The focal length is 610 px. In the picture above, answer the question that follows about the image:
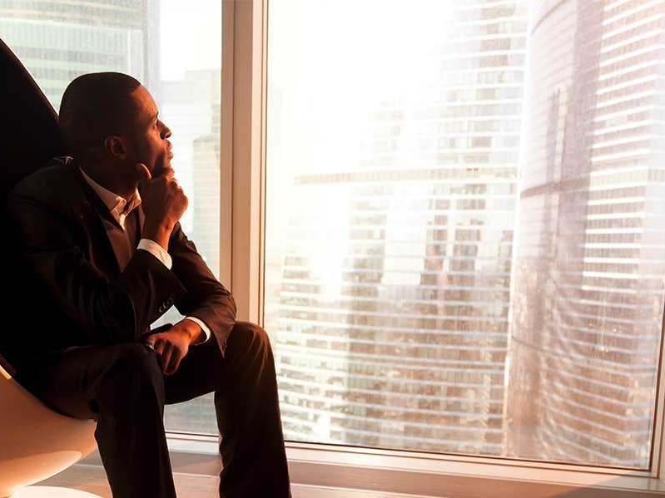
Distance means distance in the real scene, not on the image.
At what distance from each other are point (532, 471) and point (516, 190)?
810mm

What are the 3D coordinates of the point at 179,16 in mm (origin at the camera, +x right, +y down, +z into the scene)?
(-467, -711, 1833)

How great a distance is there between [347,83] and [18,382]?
1265 mm

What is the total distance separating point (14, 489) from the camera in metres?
1.14

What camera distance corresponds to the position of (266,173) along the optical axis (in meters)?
1.90

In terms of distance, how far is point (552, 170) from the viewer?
71.8 inches

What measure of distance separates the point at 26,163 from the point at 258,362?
2.05ft

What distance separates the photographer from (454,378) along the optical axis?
75.1 inches

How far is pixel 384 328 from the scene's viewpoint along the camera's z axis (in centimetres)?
191

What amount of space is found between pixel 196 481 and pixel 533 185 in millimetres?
1264

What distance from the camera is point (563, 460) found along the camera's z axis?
6.25ft

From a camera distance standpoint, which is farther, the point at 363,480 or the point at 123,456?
the point at 363,480

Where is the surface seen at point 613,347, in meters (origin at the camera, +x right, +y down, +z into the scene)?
(0.79, 0.28, 1.84)

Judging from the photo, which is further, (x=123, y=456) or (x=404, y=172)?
(x=404, y=172)

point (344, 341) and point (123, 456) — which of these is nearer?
point (123, 456)

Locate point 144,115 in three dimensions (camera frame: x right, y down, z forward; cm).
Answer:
(-34, -24, 109)

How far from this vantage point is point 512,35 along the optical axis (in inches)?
71.8

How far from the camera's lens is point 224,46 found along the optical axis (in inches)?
69.7

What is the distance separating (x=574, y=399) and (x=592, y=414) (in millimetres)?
65

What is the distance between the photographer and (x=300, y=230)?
1911 mm

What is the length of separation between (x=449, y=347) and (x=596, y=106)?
80 centimetres
